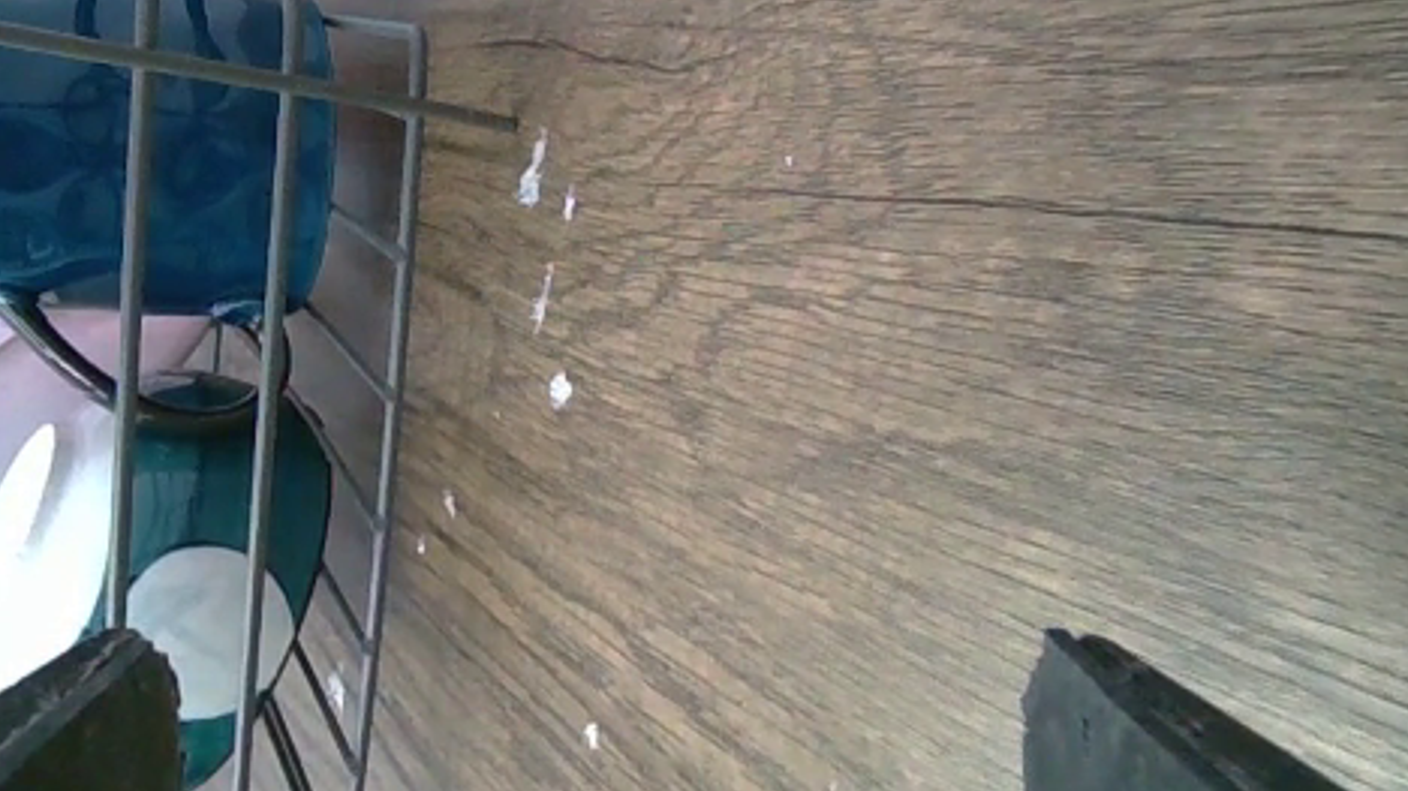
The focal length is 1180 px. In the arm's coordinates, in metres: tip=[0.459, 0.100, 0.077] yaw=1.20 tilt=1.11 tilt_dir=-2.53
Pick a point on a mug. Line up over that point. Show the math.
Mug: pixel (43, 115)
Where the gripper would land: (1099, 622)
Gap right in the image ≈ -0.190 m
Gap up in the image ≈ 0.083 m
Image right, in the arm's axes = (cos(yaw), sin(yaw)) = (cos(1.20), sin(1.20)) = (0.362, 0.932)
Image up, in the arm's axes = (-sin(yaw), cos(yaw)) = (-0.932, 0.362)
Move = gap right · image right + gap up · image up = -0.190 · (0.362, 0.932) + 0.083 · (-0.932, 0.362) = (-0.146, -0.147) m
Target = tip + move = (0.459, 0.100) + (-0.146, -0.147) = (0.313, -0.047) m
Distance to move = √((-0.146)² + (-0.147)²) = 0.207 m
Lined up to begin with (within 0.02 m)? 0.207 ≥ 0.02, so no
